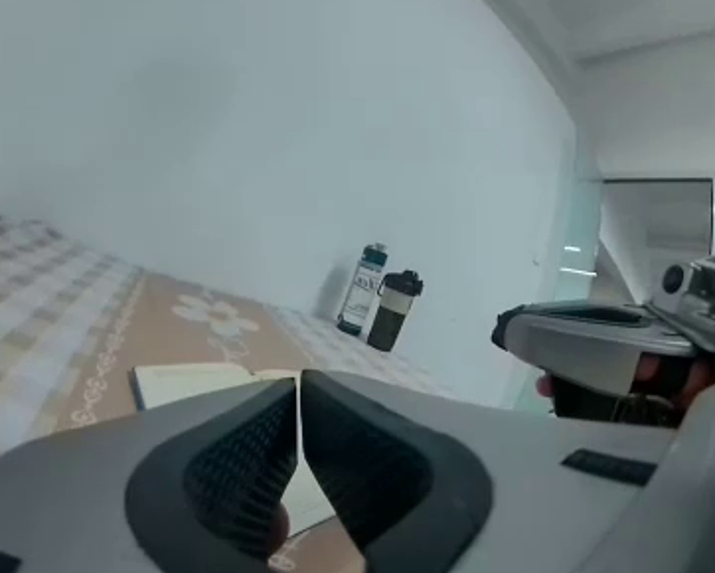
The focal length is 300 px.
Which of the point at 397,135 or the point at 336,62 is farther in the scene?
the point at 397,135

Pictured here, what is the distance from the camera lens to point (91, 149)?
1.551 ft

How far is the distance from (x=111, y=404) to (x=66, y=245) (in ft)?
1.662

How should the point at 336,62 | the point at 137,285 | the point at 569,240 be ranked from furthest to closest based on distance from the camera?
the point at 569,240
the point at 336,62
the point at 137,285

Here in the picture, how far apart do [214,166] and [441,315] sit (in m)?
0.990

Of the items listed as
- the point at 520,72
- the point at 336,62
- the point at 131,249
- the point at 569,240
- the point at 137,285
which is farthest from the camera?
the point at 569,240

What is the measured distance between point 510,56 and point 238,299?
175.1 centimetres

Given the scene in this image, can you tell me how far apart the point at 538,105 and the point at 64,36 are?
213.4 cm

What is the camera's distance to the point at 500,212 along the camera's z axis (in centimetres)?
132.0

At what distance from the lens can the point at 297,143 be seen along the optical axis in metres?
0.744

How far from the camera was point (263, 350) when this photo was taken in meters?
0.487

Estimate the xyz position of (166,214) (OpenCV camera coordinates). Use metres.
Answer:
(-0.462, -0.162, 0.612)

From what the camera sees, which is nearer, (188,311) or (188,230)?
(188,311)

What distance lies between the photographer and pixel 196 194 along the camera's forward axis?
0.638 m

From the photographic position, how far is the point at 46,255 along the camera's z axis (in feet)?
1.198

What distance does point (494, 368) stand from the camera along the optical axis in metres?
1.567

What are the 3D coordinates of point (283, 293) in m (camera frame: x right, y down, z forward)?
(-0.208, 0.023, 0.831)

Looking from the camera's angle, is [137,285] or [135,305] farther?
[137,285]

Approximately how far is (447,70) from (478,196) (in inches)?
21.31

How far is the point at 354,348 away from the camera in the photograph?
2.355 feet

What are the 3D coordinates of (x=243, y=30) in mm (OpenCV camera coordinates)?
(-291, -693, 577)

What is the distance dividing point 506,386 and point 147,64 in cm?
215.6

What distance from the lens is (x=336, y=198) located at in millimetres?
851
